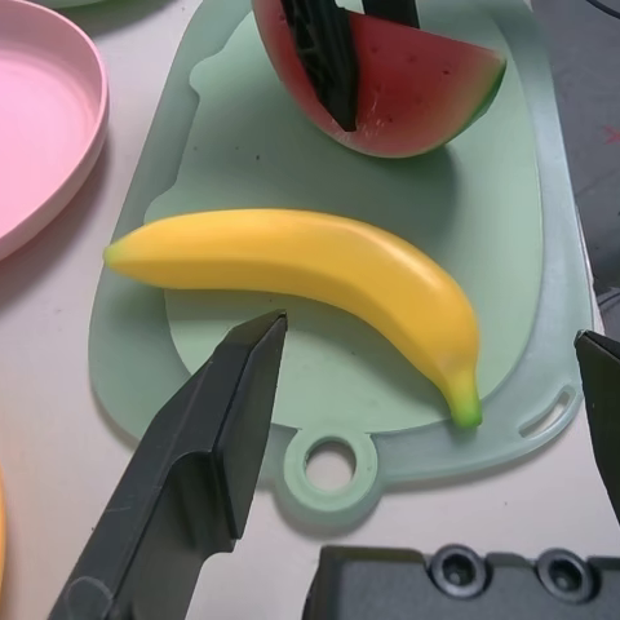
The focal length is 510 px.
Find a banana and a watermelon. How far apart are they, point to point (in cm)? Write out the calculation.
Banana: at (344, 264), depth ≈ 21.0 cm
Watermelon: at (428, 84), depth ≈ 21.1 cm
Gap in the image plane ≈ 8.2 cm
Depth gap = 21.1 − 21.0 = 0.1 cm
Total distance = √(gap in the image plane² + depth gap²) = √(8.2² + 0.1²) = 8.2 cm
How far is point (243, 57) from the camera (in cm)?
30.4
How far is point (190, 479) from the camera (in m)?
0.079
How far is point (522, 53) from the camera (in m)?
0.313
